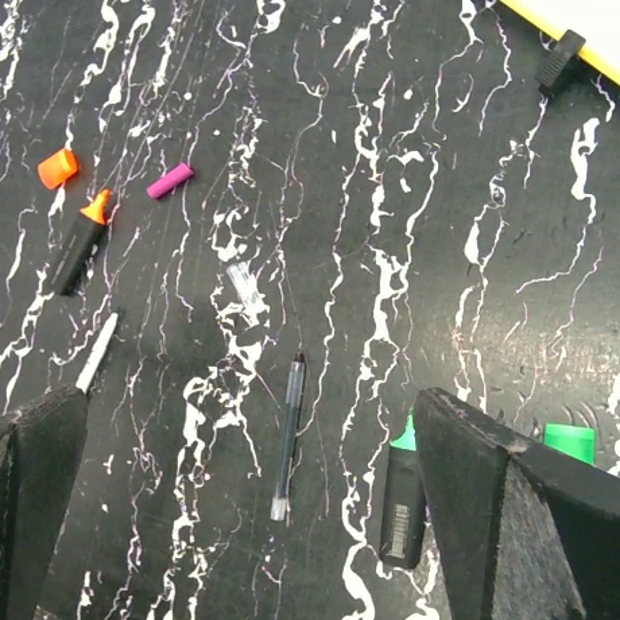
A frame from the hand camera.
> gripper to the orange-tipped marker at (88, 228): go left or go right?
left
> Along the approach direction, how far must the gripper still advance to reach the orange-tipped marker at (88, 228)?
0.308m
